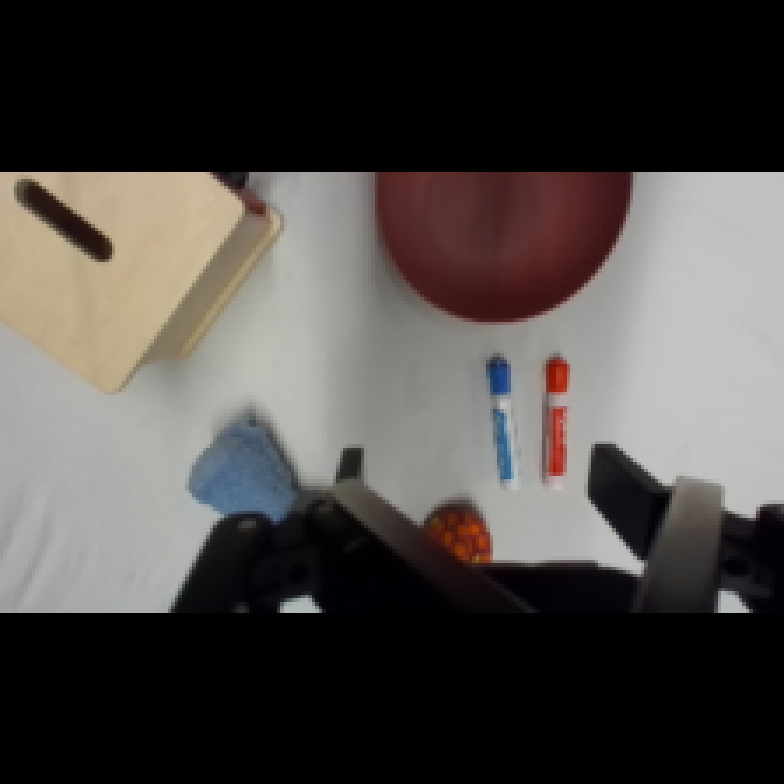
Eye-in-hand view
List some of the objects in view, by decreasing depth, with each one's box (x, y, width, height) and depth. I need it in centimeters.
blue marker: [490, 357, 32, 133], 38.3 cm
orange patterned ball: [424, 508, 70, 56], 38.2 cm
red marker: [546, 360, 24, 130], 37.0 cm
dark red bowl: [378, 172, 256, 150], 35.1 cm
blue cloth: [189, 416, 109, 106], 33.8 cm
wooden box: [0, 172, 280, 220], 25.4 cm

